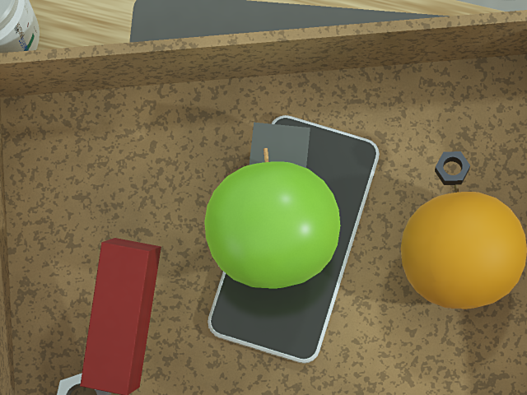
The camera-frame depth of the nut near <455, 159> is 106.3 cm.
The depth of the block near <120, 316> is 102.6 cm.
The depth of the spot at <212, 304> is 109.0 cm.
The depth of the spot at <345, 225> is 109.3 cm.
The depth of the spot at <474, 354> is 108.2 cm.
